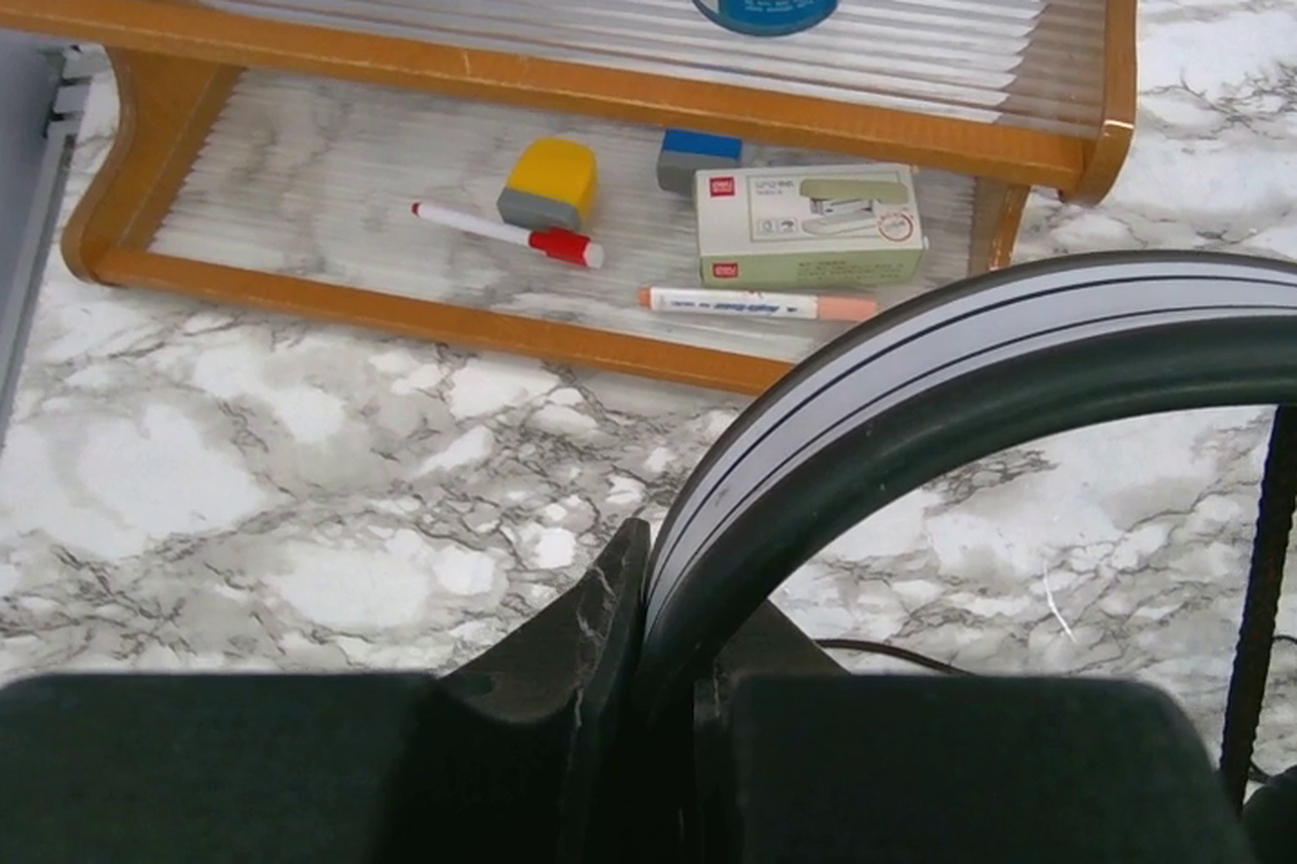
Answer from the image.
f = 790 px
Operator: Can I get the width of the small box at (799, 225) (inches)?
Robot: It's about 2.4 inches across.
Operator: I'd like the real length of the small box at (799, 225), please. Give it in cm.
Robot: It's 11.1 centimetres long.
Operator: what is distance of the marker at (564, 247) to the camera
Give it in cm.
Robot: Estimated at 41.9 centimetres.
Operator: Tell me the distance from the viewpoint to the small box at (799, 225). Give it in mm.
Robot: That's 390 millimetres.
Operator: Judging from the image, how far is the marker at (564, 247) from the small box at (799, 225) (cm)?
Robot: My estimate is 12.6 centimetres.
